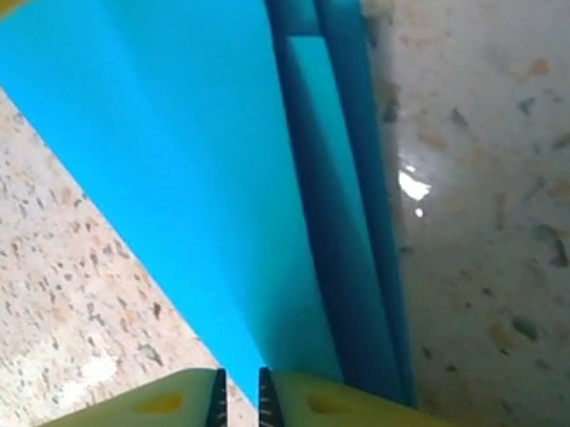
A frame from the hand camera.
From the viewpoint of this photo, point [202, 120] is 4 in away.
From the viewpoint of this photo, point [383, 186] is 3 in away.
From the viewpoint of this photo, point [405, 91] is 3 in away.
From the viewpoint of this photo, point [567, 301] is 3 in away.
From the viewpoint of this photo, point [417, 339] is 3 in away.
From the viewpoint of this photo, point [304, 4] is 3 in away.
